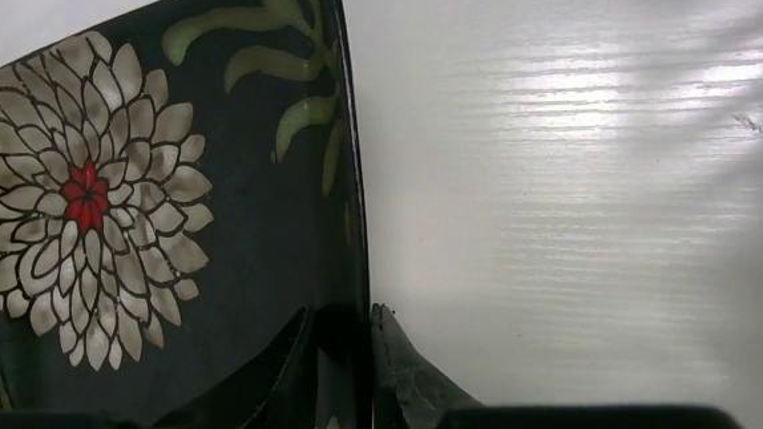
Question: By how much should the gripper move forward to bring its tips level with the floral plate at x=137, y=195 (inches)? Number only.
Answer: 2

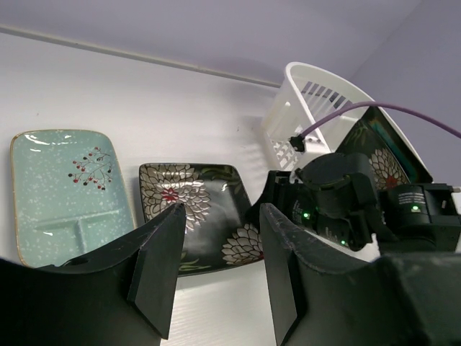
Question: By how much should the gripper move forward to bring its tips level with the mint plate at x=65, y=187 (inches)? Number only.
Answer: 6

